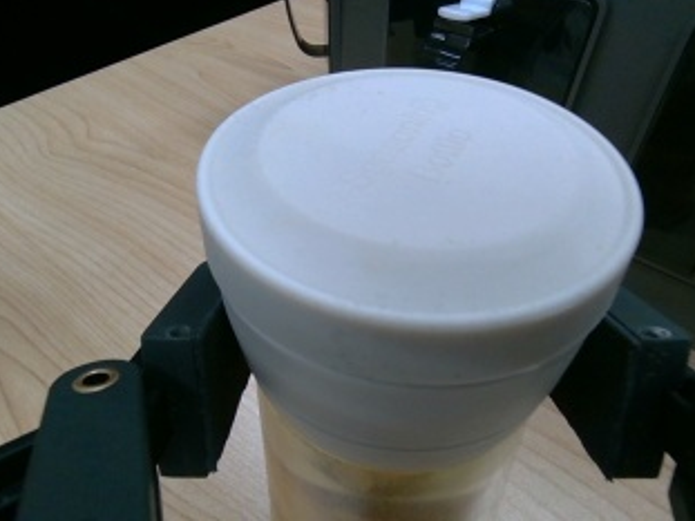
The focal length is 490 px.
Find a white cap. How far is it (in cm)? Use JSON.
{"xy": [421, 211], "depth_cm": 6.4}
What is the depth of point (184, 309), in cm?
7.8
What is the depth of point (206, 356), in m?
0.072
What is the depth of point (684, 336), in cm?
7.0
